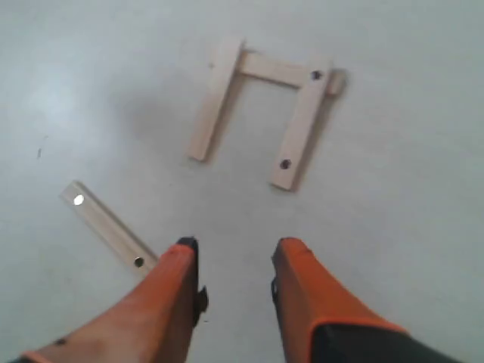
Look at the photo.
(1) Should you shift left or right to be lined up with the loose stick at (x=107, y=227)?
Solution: left
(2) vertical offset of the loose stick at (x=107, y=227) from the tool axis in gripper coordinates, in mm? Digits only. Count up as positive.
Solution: -81
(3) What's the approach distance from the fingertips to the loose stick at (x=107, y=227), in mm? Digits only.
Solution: 167
